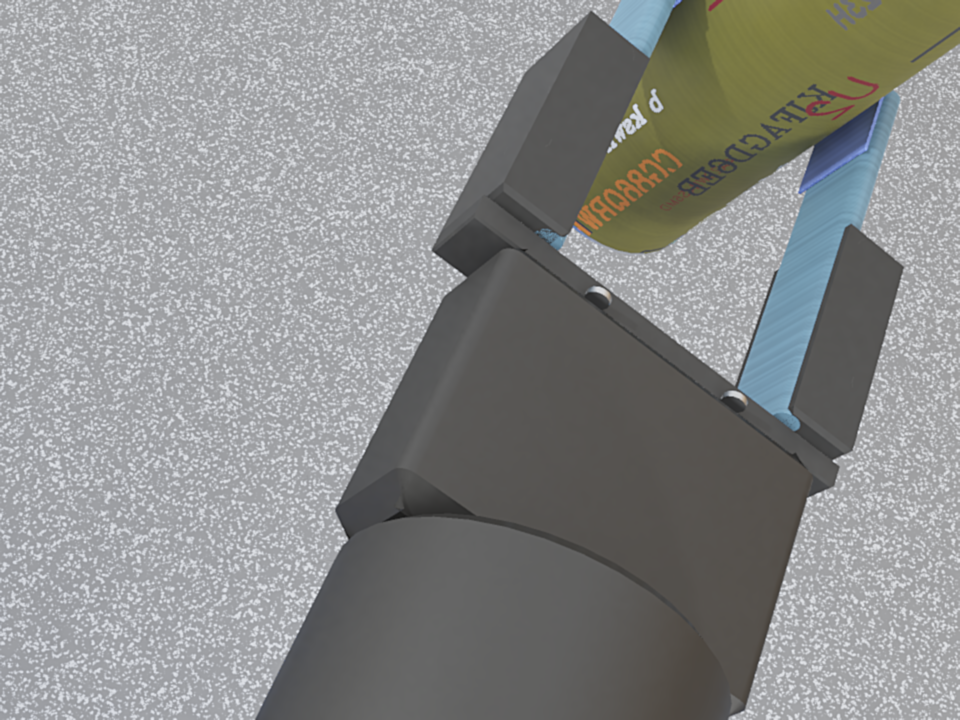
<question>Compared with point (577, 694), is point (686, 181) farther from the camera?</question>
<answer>yes</answer>
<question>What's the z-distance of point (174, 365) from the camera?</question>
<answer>1578 mm</answer>
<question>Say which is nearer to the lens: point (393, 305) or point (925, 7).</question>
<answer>point (925, 7)</answer>
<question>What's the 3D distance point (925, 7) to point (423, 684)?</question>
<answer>176 mm</answer>
